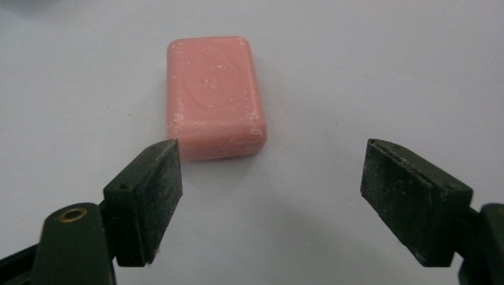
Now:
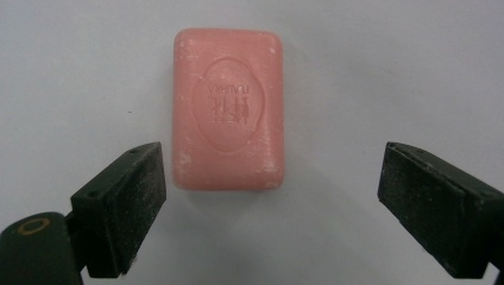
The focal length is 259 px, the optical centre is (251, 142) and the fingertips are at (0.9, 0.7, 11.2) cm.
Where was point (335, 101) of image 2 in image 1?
[303, 89]
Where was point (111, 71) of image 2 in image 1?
[114, 88]
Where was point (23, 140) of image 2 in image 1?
[29, 146]
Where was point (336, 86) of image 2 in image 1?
[301, 79]
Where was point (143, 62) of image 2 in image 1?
[141, 80]
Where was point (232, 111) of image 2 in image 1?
[215, 81]
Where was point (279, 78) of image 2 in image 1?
[251, 61]
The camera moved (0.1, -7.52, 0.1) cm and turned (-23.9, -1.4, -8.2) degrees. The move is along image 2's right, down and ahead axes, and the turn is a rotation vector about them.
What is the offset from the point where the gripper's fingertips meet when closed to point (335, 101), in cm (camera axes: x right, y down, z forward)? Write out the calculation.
Same point in image 1: (303, 89)
Lens distortion: small
Without the rotation = (303, 89) rotated by (23.9, 1.4, 8.2) degrees = (338, -32)
Shift in y = -32 − 101 = -133 px
Pixels from centre = -32 − 142 = -174 px
Depth = (focal length × move down − pixels from centre × move ahead) ÷ shift = (259 × (-7.52) − (-174) × 0.1) ÷ (-133) = (-1947.68 − (-17.4)) ÷ (-133) = -1930.28 ÷ (-133) = 14.5 cm
Right of the camera = (x − centre x) × depth ÷ focal length = (335 − 251) × 14.5 ÷ 259 = 4.7 cm
Down from the camera = (y − centre y) × depth ÷ focal length = (101 − 142) × 14.5 ÷ 259 = -2.3 cm
From the fingertips = (right, down, depth) − fingertips = (4.7, -2.3, 14.5) − (0.9, 0.7, 11.2) = (3.8, -3.0, 3.3) cm
Would the fingertips close on that exact spot? no
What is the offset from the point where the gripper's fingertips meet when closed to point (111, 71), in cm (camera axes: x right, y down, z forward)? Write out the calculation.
Same point in image 1: (114, 88)
Lens distortion: small
Without the rotation = (114, 88) rotated by (23.9, 1.4, 8.2) degrees = (112, -67)
Shift in y = -67 − 71 = -138 px
Pixels from centre = -67 − 142 = -209 px
Depth = (focal length × move down − pixels from centre × move ahead) ÷ shift = (259 × (-7.52) − (-209) × 0.1) ÷ (-138) = (-1947.68 − (-20.9)) ÷ (-138) = -1926.78 ÷ (-138) = 14.0 cm
Right of the camera = (x − centre x) × depth ÷ focal length = (111 − 251) × 14.0 ÷ 259 = -7.6 cm
Down from the camera = (y − centre y) × depth ÷ focal length = (71 − 142) × 14.0 ÷ 259 = -3.8 cm
From the fingertips = (right, down, depth) − fingertips = (-7.6, -3.8, 14.0) − (0.9, 0.7, 11.2) = (-8.5, -4.5, 2.8) cm
Would the fingertips close on that exact spot? no
